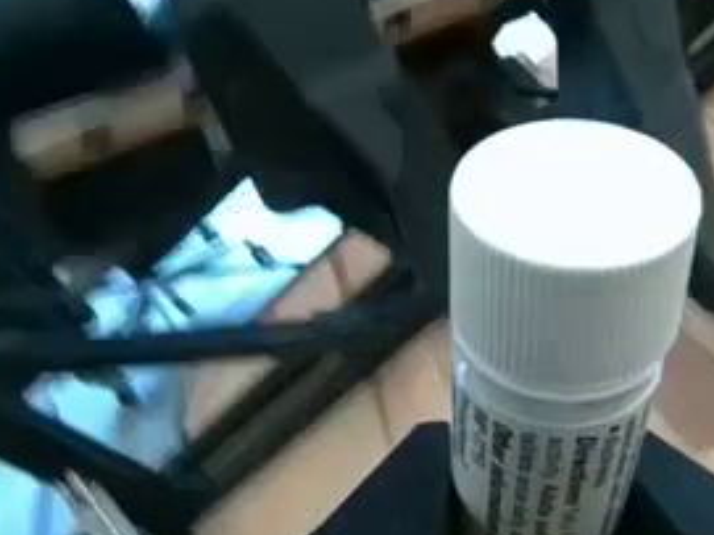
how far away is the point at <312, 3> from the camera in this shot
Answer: 14 centimeters
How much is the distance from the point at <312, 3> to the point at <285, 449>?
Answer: 54 centimeters
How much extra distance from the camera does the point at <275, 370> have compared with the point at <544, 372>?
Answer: 63 centimeters
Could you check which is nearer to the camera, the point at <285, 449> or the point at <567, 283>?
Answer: The point at <567, 283>
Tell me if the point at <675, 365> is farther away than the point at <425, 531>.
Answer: Yes
